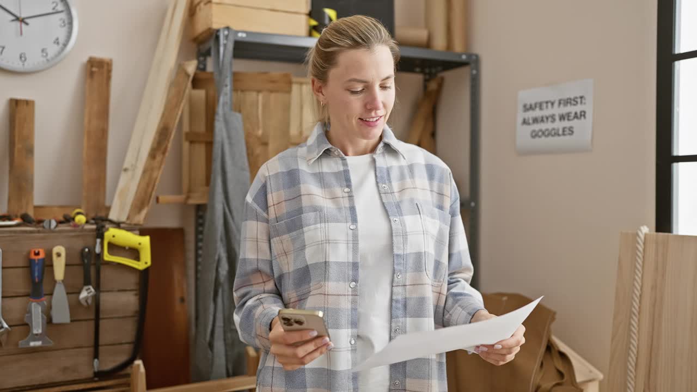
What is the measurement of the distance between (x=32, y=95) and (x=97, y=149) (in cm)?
32

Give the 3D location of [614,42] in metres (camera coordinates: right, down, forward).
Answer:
(0.95, -0.55, 2.30)

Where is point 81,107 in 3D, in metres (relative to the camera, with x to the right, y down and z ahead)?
(-1.08, -0.36, 2.60)

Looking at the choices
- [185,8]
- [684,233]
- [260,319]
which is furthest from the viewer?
[185,8]

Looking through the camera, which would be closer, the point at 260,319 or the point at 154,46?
the point at 260,319

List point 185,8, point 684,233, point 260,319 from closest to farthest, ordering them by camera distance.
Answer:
point 260,319 < point 684,233 < point 185,8

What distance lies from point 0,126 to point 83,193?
0.39 m

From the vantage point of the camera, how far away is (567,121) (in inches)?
97.9

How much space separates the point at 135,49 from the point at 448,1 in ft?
4.78

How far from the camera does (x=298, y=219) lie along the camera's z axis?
1.32m

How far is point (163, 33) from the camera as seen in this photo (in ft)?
8.66

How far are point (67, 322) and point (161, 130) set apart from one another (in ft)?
2.54

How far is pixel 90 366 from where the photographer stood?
2.19m

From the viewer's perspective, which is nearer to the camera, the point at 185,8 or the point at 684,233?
the point at 684,233

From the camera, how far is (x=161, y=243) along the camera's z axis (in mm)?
2670

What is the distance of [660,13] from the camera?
2.13 metres

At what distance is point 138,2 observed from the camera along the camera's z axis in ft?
8.84

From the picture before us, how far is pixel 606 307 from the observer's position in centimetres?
233

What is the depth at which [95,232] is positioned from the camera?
2207 millimetres

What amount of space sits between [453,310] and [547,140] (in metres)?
1.43

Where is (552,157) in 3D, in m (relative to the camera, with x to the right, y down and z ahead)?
(0.82, -0.16, 2.57)

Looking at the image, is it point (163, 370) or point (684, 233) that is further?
point (163, 370)

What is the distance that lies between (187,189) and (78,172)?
44cm
